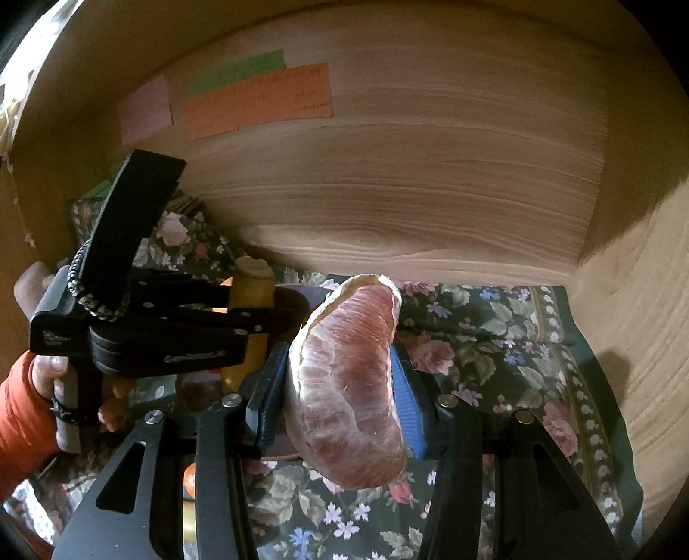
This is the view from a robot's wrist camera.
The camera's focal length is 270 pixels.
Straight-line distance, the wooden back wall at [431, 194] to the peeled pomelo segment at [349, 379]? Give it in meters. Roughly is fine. 0.23
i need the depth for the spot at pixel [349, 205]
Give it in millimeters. 299
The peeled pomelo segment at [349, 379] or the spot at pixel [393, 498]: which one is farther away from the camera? spot at pixel [393, 498]
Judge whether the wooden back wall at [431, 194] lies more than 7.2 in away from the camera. yes
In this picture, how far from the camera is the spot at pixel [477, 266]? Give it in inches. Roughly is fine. 12
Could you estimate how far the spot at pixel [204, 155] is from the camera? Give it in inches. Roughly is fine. 12
